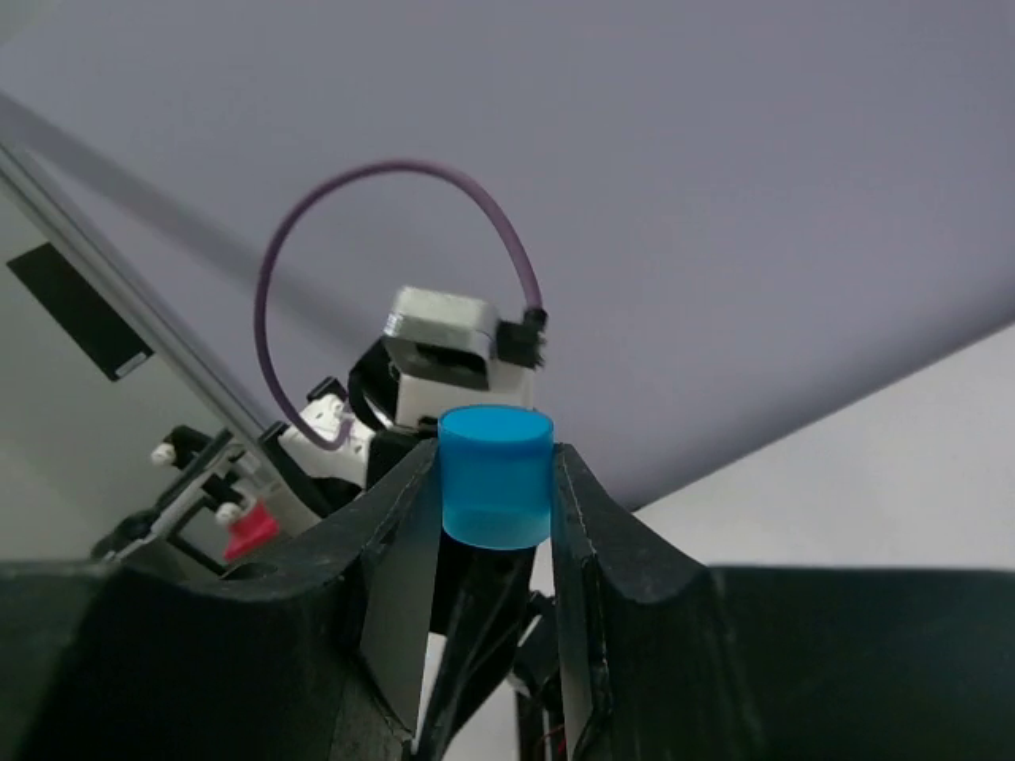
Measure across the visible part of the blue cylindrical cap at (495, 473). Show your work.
True span ≈ 3.3 cm
Edges: (495, 406), (495, 549)
Span in the image = 549 − 406 = 143 px
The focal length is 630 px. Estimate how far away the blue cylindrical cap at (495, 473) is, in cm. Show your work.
Distance from the camera = focal length × true span / span in the image = 630 × 3.3 / 143 = 14.5 cm
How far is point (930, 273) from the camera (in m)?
0.794
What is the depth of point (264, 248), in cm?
74.2
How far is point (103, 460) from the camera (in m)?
2.344
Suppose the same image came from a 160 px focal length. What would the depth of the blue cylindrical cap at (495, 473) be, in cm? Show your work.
Distance from the camera = focal length × true span / span in the image = 160 × 3.3 / 143 = 3.7 cm
